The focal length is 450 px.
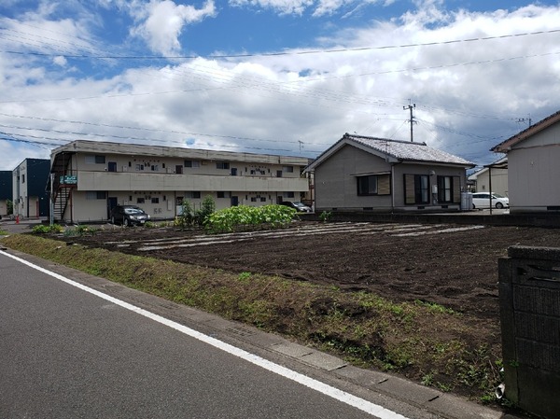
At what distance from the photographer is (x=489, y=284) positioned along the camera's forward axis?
6613 millimetres

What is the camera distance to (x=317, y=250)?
11625mm

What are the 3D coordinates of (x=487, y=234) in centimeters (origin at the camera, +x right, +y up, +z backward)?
(666, -81, -1450)

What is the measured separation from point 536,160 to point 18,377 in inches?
779

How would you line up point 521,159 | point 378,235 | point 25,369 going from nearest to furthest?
1. point 25,369
2. point 378,235
3. point 521,159

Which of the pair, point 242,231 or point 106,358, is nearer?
point 106,358

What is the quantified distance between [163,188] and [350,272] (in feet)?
114

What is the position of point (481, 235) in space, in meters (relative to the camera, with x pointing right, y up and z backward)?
(6.33, -0.82, -14.23)

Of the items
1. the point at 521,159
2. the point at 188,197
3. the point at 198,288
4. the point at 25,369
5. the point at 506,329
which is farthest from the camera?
the point at 188,197

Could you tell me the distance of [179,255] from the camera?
37.8 feet

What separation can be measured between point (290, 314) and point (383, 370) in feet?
5.72

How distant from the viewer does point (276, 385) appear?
386 centimetres

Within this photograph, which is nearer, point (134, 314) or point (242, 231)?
point (134, 314)

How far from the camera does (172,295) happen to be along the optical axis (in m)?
7.66

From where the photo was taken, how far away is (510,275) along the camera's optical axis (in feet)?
11.1

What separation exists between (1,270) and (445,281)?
10638 mm

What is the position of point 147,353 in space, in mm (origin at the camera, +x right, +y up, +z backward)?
(-1377, -1498, -4715)

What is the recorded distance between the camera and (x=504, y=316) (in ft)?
11.2

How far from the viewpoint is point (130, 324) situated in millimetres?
5895

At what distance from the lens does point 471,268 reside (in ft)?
26.5

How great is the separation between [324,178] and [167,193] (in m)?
18.4

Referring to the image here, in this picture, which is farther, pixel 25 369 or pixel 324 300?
pixel 324 300

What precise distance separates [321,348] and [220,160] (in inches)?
1668
